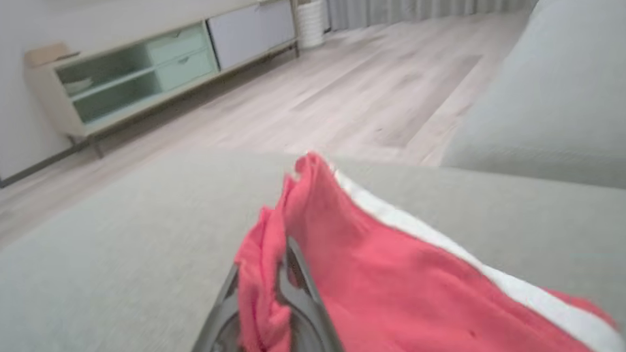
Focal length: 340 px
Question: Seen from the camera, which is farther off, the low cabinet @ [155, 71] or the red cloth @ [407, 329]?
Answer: the low cabinet

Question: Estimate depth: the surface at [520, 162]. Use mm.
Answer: approximately 448 millimeters

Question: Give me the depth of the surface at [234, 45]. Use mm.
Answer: approximately 2393 millimeters

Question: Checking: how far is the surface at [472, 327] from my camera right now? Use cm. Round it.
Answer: approximately 15 centimeters

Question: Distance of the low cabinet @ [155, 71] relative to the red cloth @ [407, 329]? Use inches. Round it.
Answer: approximately 84 inches

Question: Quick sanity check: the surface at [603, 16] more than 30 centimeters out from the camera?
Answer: yes

